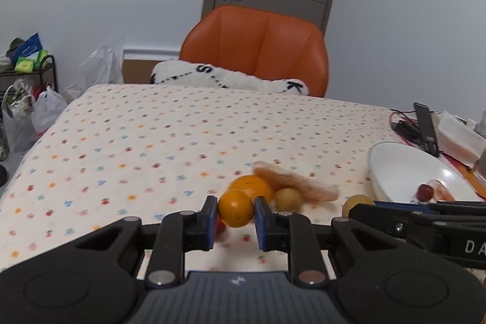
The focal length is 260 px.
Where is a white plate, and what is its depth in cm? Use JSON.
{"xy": [399, 168], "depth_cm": 31.6}
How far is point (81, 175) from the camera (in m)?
0.23
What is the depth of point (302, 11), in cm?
158.8
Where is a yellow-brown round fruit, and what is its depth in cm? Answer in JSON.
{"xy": [288, 199], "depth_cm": 22.8}
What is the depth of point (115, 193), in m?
0.22
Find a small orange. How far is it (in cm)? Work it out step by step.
Pixel: (235, 209)
Edges: (235, 189), (235, 227)
Span in pixels = 227 - 189 = 38 px
Actual span ≈ 2.2 cm
Distance = focal length · actual span / span in pixels = 260 · 2.2 / 38 = 15.1 cm
